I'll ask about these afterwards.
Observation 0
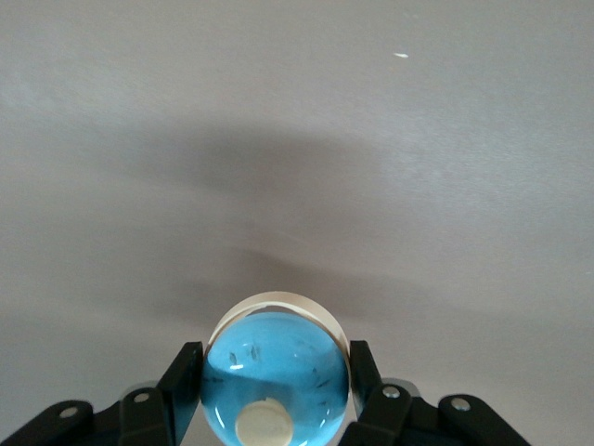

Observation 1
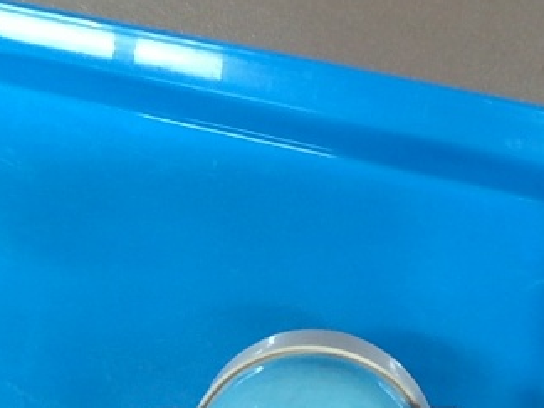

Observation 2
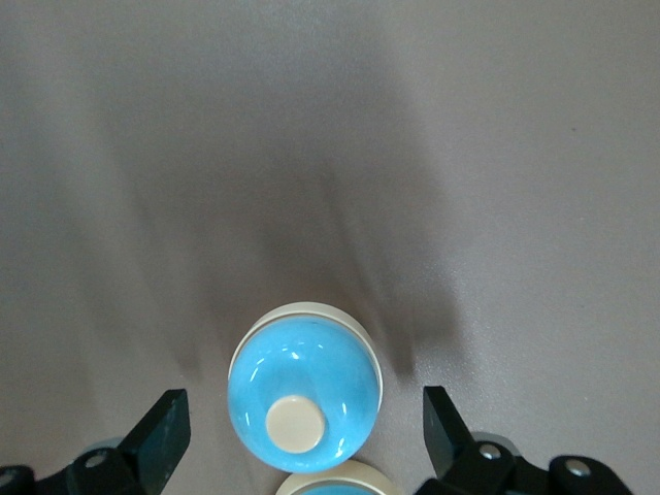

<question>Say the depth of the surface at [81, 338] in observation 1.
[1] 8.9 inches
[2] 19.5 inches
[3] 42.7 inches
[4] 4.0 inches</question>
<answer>1</answer>
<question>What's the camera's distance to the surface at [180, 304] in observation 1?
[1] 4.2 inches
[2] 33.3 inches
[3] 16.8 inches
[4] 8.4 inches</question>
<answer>4</answer>
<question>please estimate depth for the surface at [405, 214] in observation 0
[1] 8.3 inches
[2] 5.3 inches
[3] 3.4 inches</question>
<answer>1</answer>
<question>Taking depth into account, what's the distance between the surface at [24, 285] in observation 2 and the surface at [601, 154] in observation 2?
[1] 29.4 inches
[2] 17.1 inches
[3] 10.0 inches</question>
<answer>3</answer>
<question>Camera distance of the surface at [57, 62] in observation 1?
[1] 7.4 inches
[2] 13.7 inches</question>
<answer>1</answer>
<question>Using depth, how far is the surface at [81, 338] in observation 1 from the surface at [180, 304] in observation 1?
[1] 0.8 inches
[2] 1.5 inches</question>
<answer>2</answer>
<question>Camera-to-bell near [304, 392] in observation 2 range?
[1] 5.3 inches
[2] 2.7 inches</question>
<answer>1</answer>
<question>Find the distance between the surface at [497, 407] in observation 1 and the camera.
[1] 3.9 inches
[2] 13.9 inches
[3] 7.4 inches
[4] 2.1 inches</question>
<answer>3</answer>
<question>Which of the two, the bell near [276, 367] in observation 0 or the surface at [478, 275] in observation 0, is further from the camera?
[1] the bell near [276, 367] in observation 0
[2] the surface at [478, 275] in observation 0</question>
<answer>2</answer>
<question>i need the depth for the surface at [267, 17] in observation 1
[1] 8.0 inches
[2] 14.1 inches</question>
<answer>1</answer>
